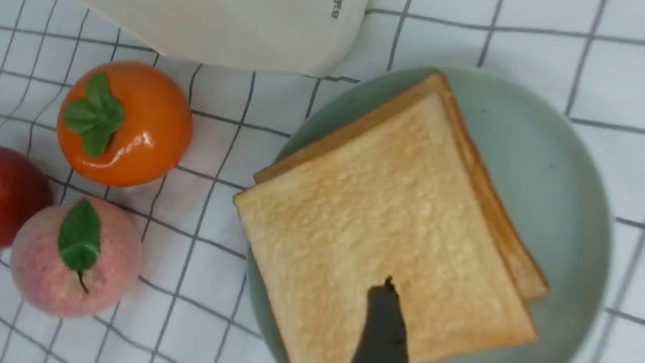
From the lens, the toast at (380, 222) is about 9.8 inches away.
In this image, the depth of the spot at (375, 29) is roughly 12.4 inches.
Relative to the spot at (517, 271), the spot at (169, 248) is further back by 5.2 inches.
